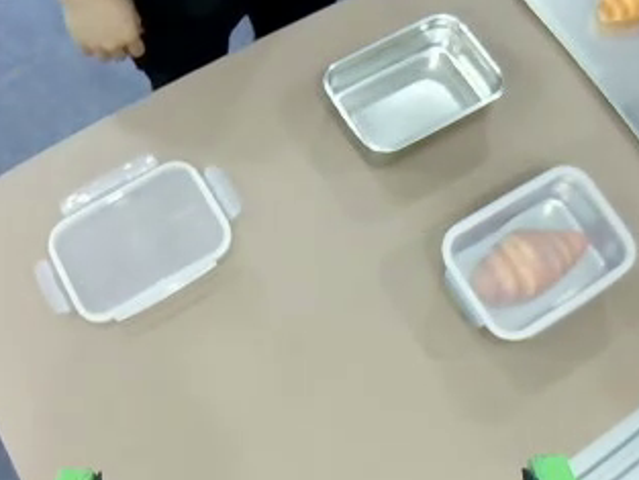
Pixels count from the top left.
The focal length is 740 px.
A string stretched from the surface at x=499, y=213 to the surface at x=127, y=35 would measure 0.456 m.
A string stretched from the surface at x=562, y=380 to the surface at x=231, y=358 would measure 0.349 m.
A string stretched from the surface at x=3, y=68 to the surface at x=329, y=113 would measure 1.416 m.
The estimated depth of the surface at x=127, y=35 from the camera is 0.803 m.
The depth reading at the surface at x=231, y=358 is 0.752 m.
